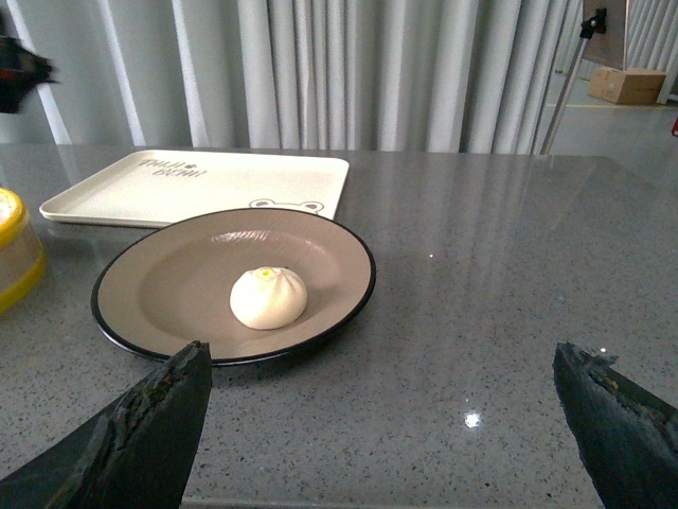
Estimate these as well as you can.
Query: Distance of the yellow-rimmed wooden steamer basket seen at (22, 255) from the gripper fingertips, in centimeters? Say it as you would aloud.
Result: Forty-two centimetres
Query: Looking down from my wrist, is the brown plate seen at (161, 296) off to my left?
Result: Yes
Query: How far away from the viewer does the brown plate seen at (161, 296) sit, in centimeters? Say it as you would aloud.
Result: Thirty-five centimetres
